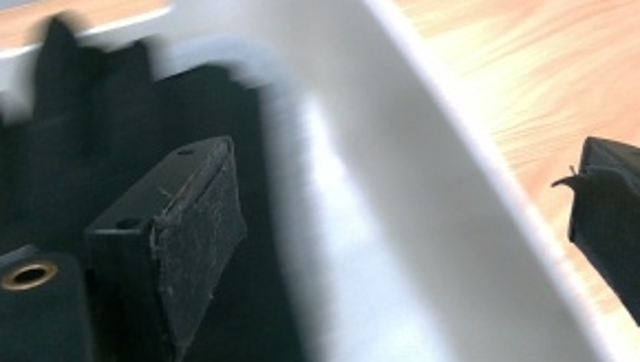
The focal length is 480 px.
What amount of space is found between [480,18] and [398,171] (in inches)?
6.05

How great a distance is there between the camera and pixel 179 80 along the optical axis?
254 millimetres

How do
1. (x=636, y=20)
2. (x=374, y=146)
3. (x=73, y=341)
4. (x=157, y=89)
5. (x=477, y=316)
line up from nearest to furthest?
(x=73, y=341)
(x=477, y=316)
(x=374, y=146)
(x=157, y=89)
(x=636, y=20)

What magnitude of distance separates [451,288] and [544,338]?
0.179 ft

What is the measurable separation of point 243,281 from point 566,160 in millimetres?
186

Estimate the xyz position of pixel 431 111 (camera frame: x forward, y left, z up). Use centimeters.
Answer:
(16.4, -3.9, 2.4)

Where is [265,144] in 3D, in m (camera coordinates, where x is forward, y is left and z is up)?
(0.244, 0.026, 0.018)

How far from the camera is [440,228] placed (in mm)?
193

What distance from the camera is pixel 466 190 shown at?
0.536ft

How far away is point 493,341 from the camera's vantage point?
186 mm

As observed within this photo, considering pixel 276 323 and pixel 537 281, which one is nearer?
pixel 537 281

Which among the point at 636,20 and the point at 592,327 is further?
the point at 636,20

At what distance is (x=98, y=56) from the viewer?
239 mm

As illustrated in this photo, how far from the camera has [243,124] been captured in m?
0.247

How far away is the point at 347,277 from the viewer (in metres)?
0.223

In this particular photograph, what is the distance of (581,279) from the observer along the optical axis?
0.752ft

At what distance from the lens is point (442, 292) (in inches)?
8.28

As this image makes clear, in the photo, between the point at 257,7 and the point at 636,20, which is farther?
the point at 636,20

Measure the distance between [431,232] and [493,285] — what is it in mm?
40

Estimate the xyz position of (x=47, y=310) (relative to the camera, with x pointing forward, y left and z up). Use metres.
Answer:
(0.066, 0.035, -0.017)

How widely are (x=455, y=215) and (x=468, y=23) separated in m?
0.172

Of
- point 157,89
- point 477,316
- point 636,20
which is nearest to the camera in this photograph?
point 477,316

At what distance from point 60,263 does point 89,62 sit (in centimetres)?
18.9
